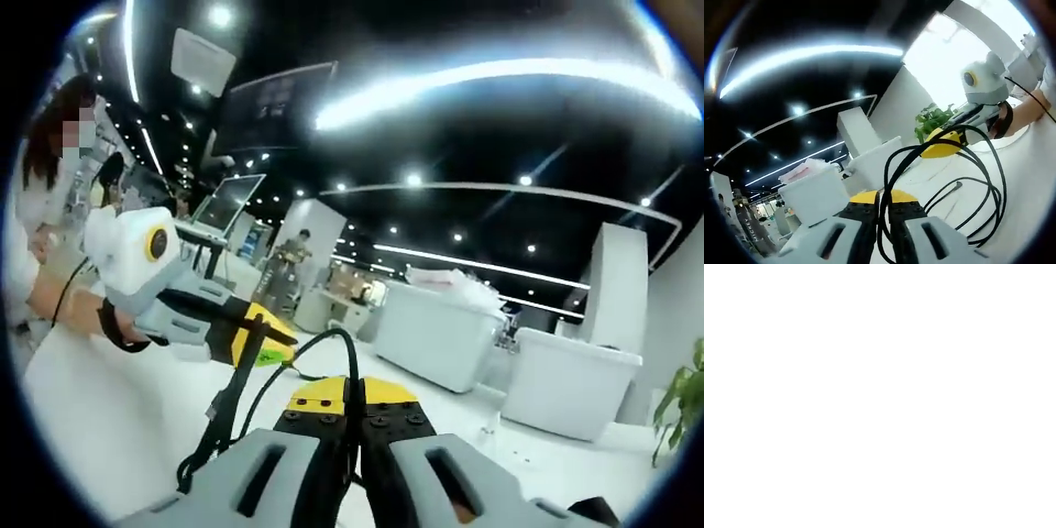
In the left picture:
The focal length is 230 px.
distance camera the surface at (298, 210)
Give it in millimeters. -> 5204 mm
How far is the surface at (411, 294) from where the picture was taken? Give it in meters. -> 0.752 m
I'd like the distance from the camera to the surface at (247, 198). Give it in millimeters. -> 649 mm
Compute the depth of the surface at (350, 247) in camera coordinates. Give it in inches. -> 230.8 in
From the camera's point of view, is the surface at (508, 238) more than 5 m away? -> No
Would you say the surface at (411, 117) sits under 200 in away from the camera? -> Yes
